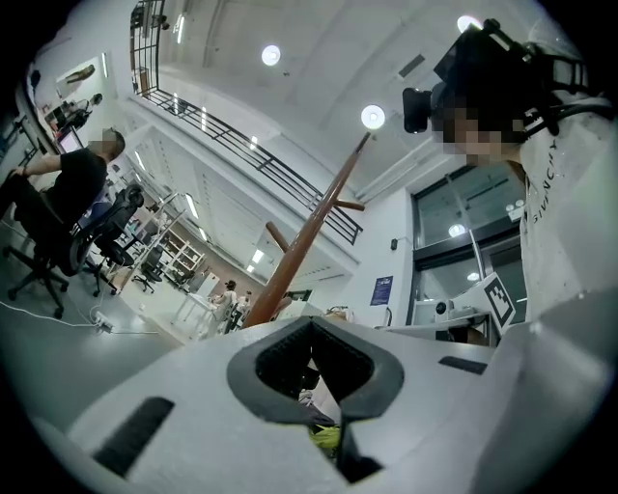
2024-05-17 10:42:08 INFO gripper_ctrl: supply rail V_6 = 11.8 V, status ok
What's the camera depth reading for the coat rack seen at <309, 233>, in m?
~0.27 m
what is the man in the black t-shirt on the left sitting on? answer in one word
chair
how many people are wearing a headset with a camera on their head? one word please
one
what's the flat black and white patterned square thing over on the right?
a fiducial marker
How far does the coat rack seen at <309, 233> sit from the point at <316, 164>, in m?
~4.26 m
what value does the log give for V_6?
the log gives V_6 as 11.8 V.
